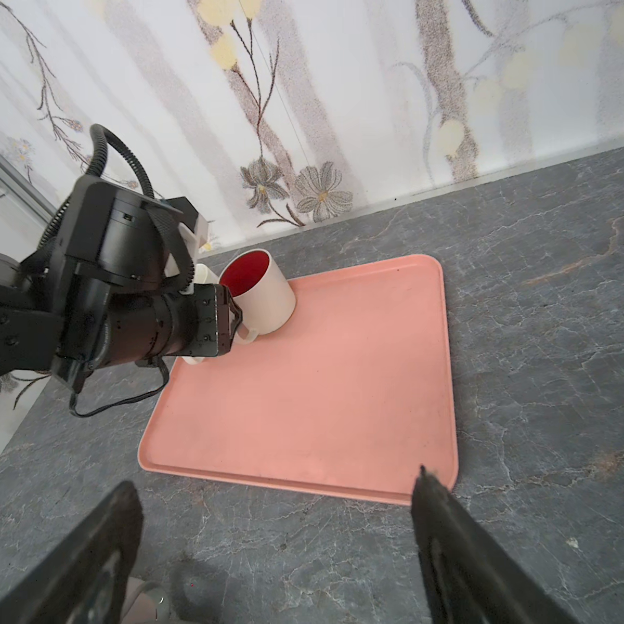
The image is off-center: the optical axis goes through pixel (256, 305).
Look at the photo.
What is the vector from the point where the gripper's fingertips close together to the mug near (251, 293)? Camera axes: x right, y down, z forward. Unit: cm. (-2.6, -5.8, 34.5)
